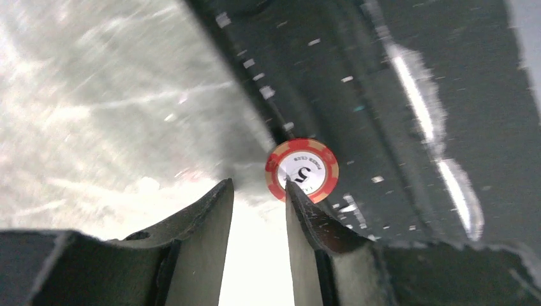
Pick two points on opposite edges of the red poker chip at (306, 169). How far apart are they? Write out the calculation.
Physical size ≈ 3.9 cm
Endpoints: (265, 167), (338, 172)
Size in pixels = sqrt((338 - 265)^2 + (172 - 167)^2) = 73 px
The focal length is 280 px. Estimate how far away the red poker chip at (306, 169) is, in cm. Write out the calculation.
Distance = focal length * physical size / size in pixels = 280 * 3.9 / 73 = 15.0 cm
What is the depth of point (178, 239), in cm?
7.1
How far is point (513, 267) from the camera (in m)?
0.032
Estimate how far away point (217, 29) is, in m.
0.127
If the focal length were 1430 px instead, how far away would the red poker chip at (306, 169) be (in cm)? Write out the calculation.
Distance = focal length * physical size / size in pixels = 1430 * 3.9 / 73 = 76.4 cm
